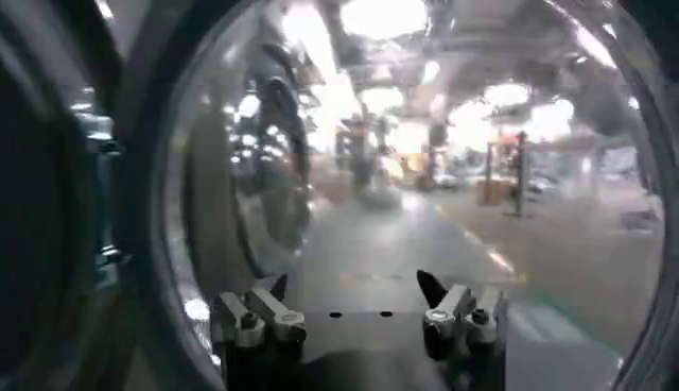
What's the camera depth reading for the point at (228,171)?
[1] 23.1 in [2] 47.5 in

1

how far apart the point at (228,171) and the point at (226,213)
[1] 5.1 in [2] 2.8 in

2

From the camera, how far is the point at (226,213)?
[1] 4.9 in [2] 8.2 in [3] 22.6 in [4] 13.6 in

3

